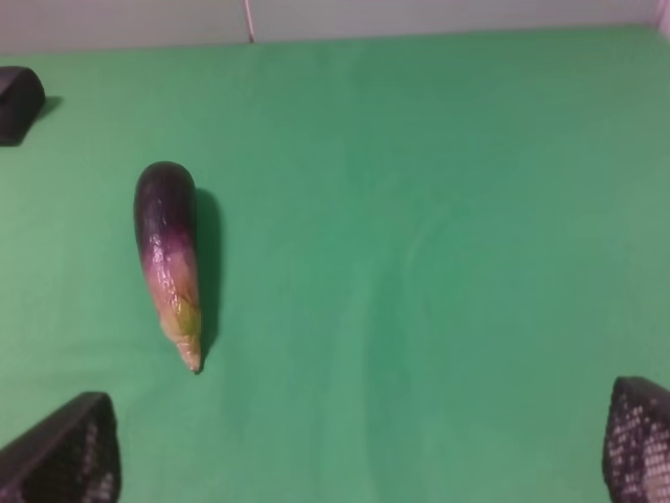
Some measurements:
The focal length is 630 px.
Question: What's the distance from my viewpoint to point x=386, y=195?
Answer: 51.8 cm

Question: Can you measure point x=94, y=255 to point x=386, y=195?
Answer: 23.3 cm

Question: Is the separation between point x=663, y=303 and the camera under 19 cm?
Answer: No

